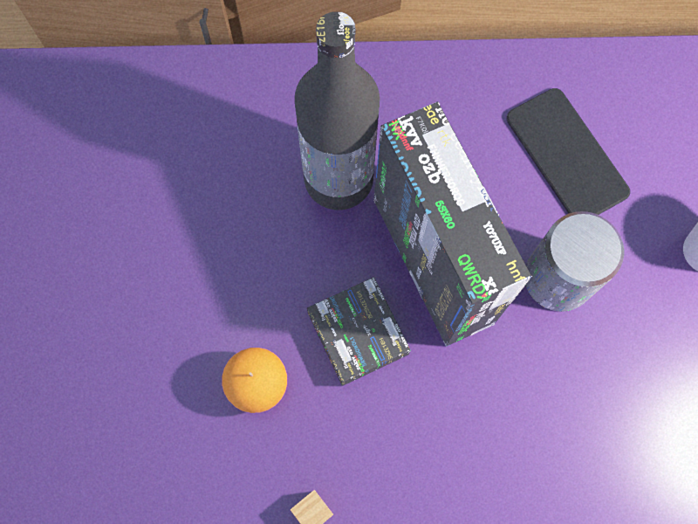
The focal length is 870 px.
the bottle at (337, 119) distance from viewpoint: 740 millimetres.
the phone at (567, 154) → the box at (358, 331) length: 306 millimetres.
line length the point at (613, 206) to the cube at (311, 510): 452 millimetres.
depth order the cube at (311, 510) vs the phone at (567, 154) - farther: The phone.
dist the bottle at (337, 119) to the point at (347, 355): 248 millimetres.
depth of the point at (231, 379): 830 millimetres.
